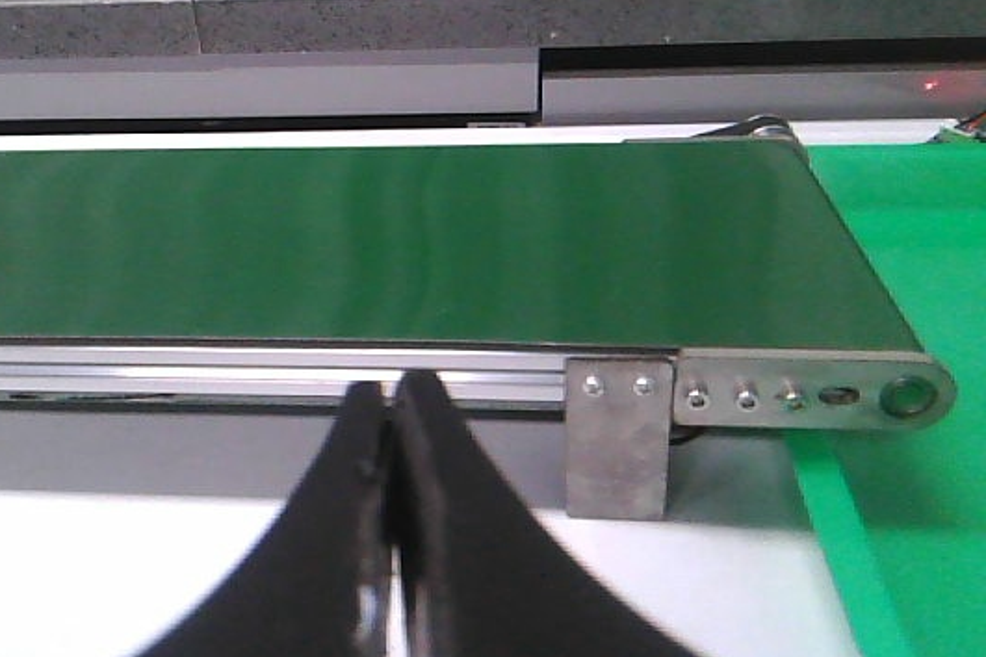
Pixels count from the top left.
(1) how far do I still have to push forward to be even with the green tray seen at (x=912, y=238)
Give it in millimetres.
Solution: 328 millimetres
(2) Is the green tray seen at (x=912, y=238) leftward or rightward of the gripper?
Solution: right
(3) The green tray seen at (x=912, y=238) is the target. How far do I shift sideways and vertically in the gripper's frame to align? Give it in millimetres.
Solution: right 258 millimetres; down 111 millimetres
